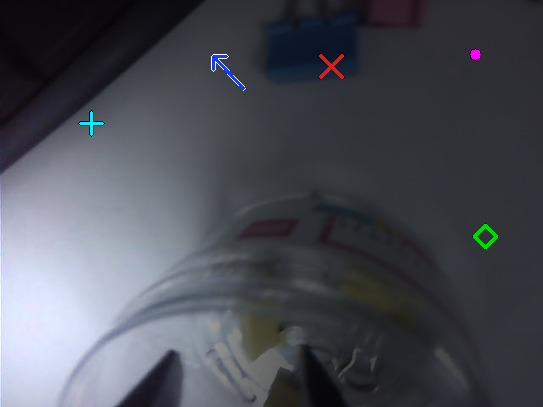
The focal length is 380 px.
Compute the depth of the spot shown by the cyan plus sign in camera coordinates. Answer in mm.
137 millimeters or so.
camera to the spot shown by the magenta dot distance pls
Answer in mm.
About 102 millimeters from the camera.
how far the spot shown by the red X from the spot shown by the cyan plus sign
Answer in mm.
Roughly 88 millimeters in a straight line.
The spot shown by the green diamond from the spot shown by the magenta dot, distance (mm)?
Around 52 millimeters, point to point.
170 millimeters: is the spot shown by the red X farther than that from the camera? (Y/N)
N.
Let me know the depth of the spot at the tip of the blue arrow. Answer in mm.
Roughly 119 millimeters from the viewpoint.
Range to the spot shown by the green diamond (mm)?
It's about 114 millimeters away.
